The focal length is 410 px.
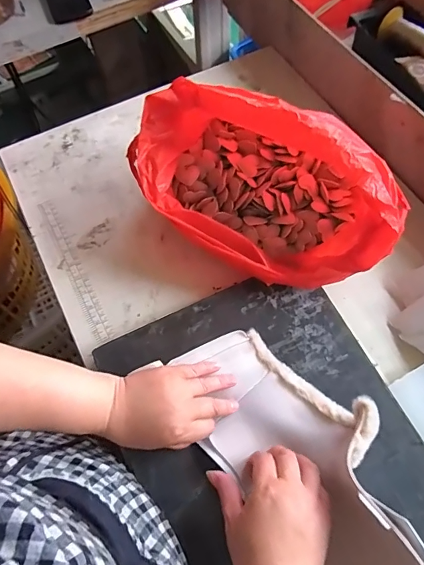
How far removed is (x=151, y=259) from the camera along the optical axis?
0.593 m

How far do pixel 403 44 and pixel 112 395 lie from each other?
73.9 cm

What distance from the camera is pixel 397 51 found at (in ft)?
2.283

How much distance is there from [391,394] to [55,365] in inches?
14.39

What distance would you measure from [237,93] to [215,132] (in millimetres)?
115

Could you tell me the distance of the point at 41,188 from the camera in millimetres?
651

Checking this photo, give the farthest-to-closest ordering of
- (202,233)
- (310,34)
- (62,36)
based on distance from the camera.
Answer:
(62,36) → (310,34) → (202,233)

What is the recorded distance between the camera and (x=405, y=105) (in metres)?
0.549

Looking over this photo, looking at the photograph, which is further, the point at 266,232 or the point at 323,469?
the point at 266,232

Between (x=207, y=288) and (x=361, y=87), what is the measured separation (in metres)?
0.381

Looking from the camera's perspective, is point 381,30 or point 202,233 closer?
point 202,233

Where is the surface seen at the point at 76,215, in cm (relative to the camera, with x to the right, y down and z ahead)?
(-20.6, -10.4, 62.7)

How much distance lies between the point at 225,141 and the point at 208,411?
37.7 cm

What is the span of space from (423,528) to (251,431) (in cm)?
19.5

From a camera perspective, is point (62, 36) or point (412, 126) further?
point (62, 36)

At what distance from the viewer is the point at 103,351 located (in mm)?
510

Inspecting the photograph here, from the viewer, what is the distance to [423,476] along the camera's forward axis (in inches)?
17.17

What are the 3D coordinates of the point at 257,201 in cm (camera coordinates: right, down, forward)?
(6.4, -11.3, 55.9)

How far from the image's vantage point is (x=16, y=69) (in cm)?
180.2

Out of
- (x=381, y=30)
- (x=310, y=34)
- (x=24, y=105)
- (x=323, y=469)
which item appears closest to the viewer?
(x=323, y=469)

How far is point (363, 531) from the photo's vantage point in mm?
378

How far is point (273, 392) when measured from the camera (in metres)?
0.467

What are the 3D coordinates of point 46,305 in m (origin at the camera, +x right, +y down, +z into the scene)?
(-0.408, 0.055, 1.024)
